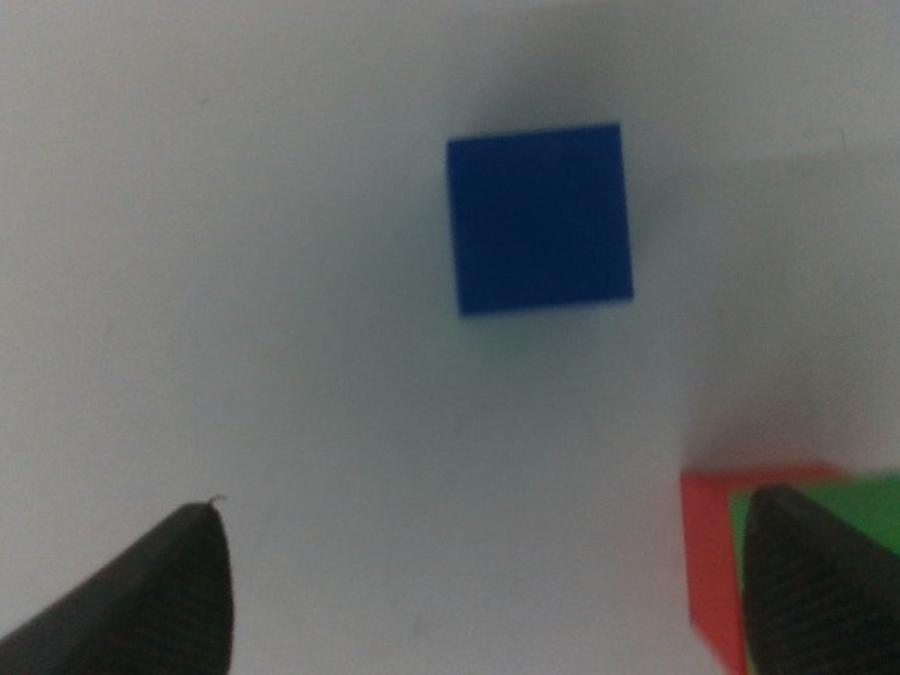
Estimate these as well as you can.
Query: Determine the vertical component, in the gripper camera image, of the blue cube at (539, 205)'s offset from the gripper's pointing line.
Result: up: 18 mm
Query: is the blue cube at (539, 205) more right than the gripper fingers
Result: yes
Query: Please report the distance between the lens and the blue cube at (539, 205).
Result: 235 mm
